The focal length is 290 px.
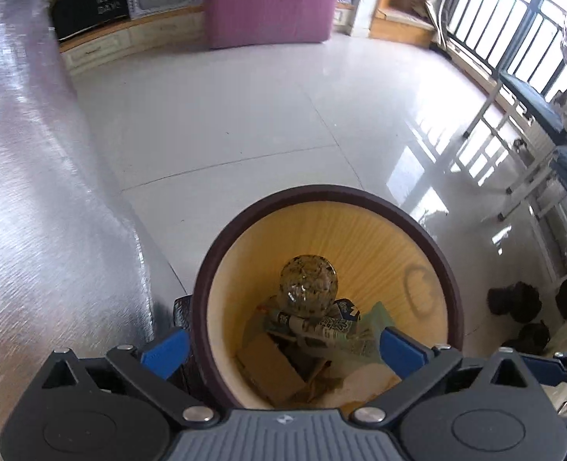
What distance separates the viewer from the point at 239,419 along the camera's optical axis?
57mm

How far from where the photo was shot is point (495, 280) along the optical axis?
2.803 feet

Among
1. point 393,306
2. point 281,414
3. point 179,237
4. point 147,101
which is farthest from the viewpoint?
point 147,101

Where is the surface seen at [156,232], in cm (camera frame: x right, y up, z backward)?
(-38.1, -0.1, -81.7)

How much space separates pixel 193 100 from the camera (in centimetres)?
113.6

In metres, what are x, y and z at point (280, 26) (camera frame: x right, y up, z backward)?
(-0.019, 1.159, -1.350)

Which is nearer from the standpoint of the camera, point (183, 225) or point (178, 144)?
point (183, 225)

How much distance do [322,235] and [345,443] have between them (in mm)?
285

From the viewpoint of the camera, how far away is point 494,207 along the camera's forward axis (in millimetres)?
1029

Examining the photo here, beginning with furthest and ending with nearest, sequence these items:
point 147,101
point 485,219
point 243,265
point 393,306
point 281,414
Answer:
1. point 147,101
2. point 485,219
3. point 393,306
4. point 243,265
5. point 281,414

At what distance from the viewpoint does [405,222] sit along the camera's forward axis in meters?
0.286

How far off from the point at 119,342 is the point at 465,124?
5.682 feet

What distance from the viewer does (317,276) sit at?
28.9cm

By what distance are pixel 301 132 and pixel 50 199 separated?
3.254ft

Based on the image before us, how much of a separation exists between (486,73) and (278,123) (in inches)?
71.57

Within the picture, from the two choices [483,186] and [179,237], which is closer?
[179,237]

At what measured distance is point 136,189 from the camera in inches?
34.92

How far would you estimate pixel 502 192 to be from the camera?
42.75 inches

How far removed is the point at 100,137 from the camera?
1.002m

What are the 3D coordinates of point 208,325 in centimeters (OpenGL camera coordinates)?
(-6.1, -7.6, -22.0)

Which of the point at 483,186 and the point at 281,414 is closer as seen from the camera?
the point at 281,414

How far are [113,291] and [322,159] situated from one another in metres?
0.873

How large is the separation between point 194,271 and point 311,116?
778mm
